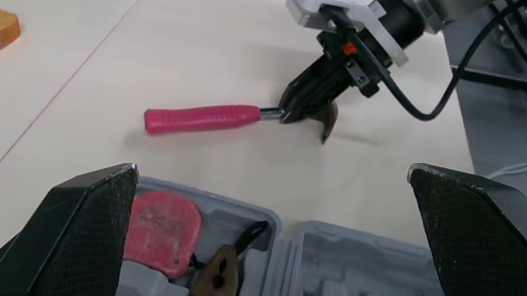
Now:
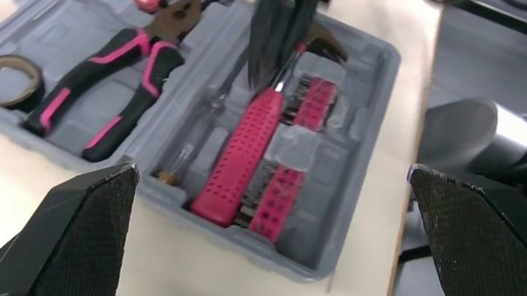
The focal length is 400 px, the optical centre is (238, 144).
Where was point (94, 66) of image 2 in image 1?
out of view
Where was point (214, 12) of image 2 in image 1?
[254, 264]
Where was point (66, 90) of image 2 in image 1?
out of view
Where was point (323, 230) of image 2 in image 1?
out of view
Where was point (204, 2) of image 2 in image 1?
[237, 247]
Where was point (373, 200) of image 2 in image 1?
out of view
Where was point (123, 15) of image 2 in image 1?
out of view
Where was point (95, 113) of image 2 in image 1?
out of view
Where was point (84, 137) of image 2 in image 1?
out of view
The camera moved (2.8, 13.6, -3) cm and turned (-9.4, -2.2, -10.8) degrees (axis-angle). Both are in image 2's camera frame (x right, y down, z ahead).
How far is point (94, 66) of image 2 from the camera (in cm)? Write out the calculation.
In image 1: out of view, so can't triangulate
Depth ~ 25.1 cm
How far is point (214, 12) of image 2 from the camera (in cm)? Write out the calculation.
In image 1: (254, 264)
Lens distortion: small
Corrected for the turn = (254, 264) rotated by (9.4, 2.2, 10.8) degrees = (253, 198)
Shift in y = 198 - 12 = 186 px
Pixels from centre = 198 - 144 = 54 px
Depth = (focal length * move down - pixels from centre * move ahead) / shift = (400 * 13.6 - 54 * (-3)) / 186 = (5440 - (-162)) / 186 = 5602 / 186 = 30.1 cm
